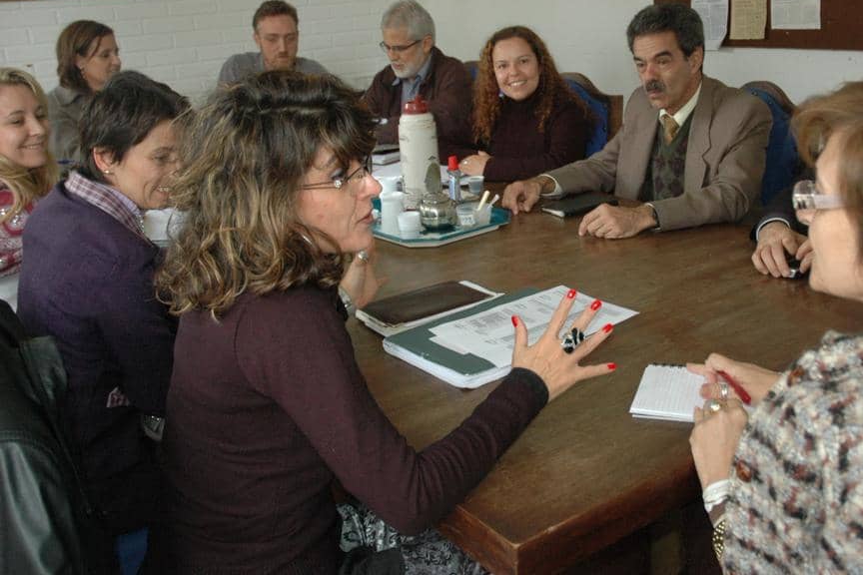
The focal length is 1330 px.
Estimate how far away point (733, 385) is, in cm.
185.7
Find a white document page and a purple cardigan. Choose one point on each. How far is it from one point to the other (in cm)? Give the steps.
White document page: pixel (530, 311), depth ≈ 217.3 cm
Purple cardigan: pixel (100, 343), depth ≈ 208.2 cm
Gap in the image plane ≈ 67.8 cm
Depth gap = 217.3 − 208.2 = 9.1 cm
Total distance = √(gap in the image plane² + depth gap²) = √(67.8² + 9.1²) = 68.4 cm
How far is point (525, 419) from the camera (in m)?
1.79
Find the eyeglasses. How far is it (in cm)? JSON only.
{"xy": [347, 179], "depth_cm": 182.7}
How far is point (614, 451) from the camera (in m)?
1.76
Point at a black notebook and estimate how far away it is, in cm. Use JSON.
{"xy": [577, 204], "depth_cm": 285.8}
